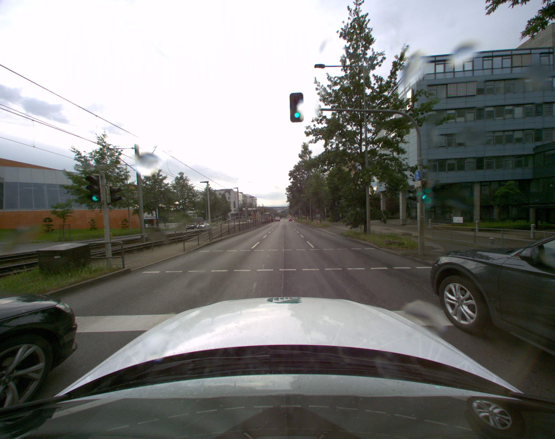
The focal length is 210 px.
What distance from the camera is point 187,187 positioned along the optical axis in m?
50.8

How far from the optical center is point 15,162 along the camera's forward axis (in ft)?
154

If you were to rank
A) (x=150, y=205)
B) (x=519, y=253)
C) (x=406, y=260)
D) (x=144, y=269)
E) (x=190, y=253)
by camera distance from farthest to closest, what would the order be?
1. (x=150, y=205)
2. (x=190, y=253)
3. (x=406, y=260)
4. (x=144, y=269)
5. (x=519, y=253)

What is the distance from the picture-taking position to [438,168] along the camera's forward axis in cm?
3445

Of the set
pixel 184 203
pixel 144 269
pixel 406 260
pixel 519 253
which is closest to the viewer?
pixel 519 253

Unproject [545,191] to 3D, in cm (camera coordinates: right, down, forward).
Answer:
(3466, -343, 2727)

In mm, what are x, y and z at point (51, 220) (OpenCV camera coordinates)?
(-35278, 261, 31871)

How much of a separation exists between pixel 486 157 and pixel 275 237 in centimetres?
3258

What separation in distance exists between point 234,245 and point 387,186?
11211 millimetres

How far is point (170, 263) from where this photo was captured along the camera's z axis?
7609 mm

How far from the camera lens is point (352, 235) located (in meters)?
15.4

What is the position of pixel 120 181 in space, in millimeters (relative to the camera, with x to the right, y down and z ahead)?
(-24074, -5447, 31044)

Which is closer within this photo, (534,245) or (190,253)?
(534,245)

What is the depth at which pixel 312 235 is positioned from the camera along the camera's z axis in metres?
18.6

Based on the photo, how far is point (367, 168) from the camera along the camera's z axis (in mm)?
12812

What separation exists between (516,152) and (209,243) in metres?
40.9

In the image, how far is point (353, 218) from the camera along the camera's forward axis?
1534 centimetres

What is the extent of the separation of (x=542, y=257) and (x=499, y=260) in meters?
0.38

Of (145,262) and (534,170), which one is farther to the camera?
(534,170)

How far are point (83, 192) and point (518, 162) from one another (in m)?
63.7

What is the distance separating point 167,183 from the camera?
4268 centimetres

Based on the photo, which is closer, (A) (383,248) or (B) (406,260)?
(B) (406,260)

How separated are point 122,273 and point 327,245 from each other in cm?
922
